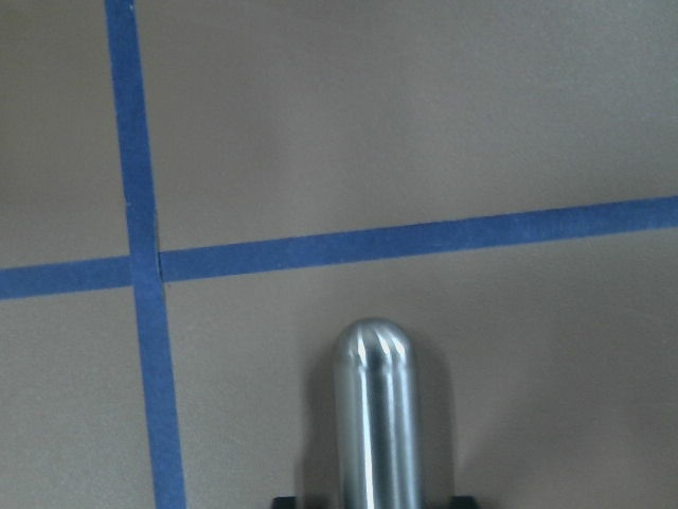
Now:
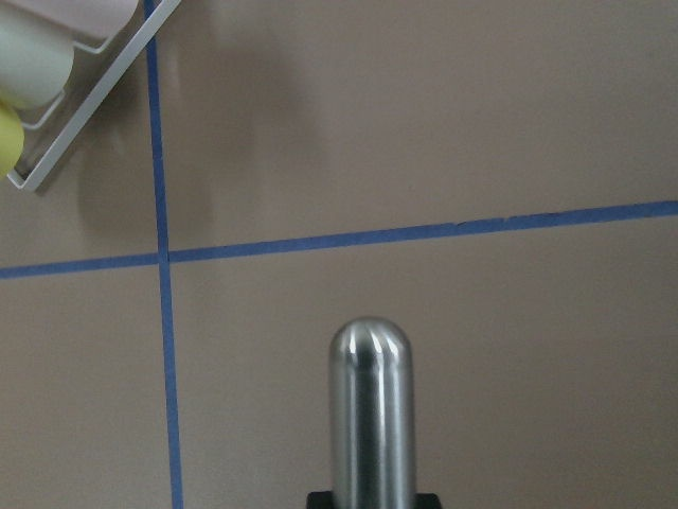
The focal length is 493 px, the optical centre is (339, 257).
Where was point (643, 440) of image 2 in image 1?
out of view
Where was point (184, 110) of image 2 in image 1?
out of view
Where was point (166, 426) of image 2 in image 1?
out of view
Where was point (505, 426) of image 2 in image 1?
out of view
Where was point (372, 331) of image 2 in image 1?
moved
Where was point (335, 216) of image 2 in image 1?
[547, 206]
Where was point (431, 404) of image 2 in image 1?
out of view
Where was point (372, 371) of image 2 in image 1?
moved
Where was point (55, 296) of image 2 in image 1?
out of view
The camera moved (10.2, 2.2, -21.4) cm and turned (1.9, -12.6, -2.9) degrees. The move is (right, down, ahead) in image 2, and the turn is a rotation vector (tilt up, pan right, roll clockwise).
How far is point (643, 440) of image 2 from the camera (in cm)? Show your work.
Same point in image 1: out of view, so can't triangulate
Depth by eye ≈ 29.8 cm
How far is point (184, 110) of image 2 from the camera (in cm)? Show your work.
Same point in image 1: out of view, so can't triangulate
Depth by eye ≈ 38.5 cm
